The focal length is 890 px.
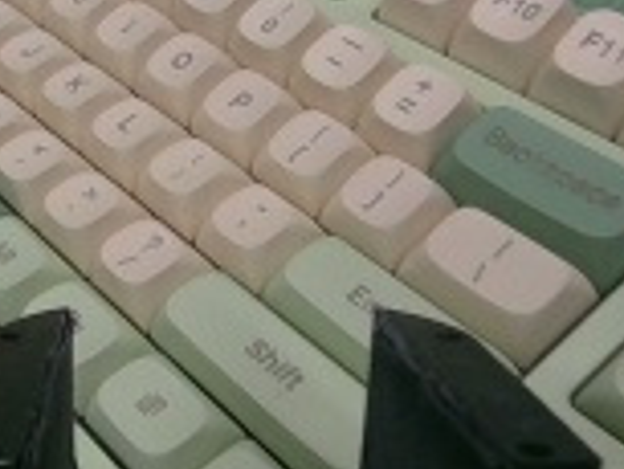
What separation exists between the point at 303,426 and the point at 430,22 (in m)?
0.095

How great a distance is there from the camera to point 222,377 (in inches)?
5.62

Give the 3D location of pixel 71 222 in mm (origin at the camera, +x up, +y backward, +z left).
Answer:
(3, -166, 46)

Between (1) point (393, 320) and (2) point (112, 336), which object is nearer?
(1) point (393, 320)

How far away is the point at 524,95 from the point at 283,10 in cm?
5.2

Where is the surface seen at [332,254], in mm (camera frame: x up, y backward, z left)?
(-4, -157, -3)

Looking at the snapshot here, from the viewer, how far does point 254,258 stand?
0.159 metres

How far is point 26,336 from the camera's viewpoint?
0.091 meters

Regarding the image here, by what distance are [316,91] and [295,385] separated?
0.069m

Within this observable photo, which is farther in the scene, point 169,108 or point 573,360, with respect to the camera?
point 169,108

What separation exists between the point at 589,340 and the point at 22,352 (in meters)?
0.096

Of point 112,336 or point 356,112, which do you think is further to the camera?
point 356,112

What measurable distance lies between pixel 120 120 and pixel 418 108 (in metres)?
0.060

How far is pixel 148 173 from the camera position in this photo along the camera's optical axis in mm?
174

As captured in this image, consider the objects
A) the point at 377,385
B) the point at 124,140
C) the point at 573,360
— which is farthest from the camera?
the point at 124,140

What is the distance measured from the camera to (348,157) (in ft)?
0.567

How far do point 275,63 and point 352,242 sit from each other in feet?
0.158

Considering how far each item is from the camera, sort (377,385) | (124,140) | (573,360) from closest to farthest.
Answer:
(377,385) < (573,360) < (124,140)

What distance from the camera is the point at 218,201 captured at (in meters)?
0.170

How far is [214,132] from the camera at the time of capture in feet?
0.600

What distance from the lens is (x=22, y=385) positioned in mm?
80

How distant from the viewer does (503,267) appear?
153 millimetres

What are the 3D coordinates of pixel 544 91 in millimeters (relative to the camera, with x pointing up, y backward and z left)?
(26, -180, -42)
